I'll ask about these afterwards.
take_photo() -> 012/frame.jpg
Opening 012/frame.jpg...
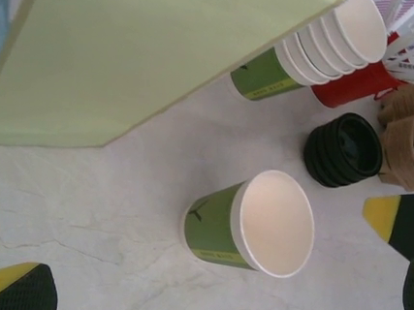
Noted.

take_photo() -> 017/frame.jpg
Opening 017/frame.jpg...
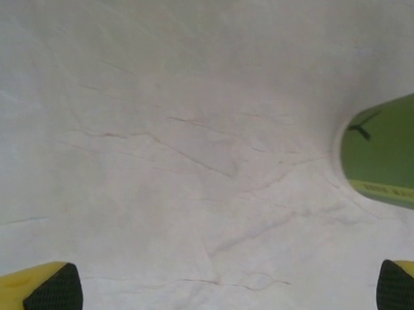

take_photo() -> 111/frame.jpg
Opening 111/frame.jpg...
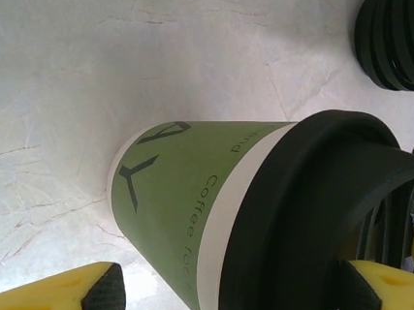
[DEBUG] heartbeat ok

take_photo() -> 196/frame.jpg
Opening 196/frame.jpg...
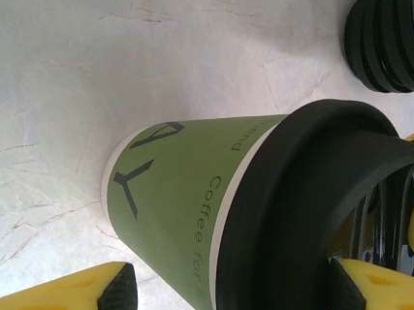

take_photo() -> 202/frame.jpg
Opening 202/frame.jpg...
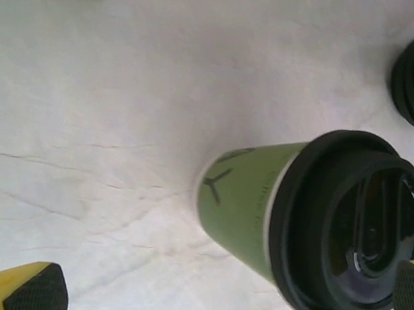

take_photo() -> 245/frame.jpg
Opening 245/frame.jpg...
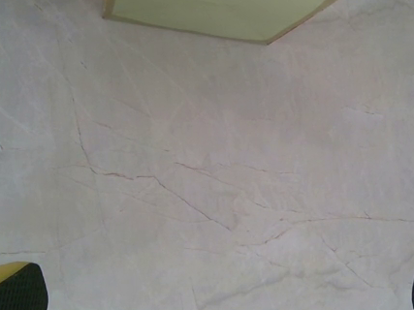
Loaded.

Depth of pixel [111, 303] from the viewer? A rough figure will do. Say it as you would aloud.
Twenty-two centimetres
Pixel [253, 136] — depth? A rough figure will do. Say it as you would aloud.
Twenty-five centimetres
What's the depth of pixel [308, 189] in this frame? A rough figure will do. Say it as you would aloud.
Twenty-seven centimetres
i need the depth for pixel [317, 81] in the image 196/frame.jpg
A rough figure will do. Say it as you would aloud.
Twenty-seven centimetres
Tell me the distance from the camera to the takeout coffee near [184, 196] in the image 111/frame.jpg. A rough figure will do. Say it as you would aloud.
Twelve centimetres
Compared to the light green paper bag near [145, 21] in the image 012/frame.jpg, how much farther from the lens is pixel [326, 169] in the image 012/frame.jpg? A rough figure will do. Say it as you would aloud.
Thirty-four centimetres
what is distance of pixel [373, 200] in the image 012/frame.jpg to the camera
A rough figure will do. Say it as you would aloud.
Twenty-eight centimetres
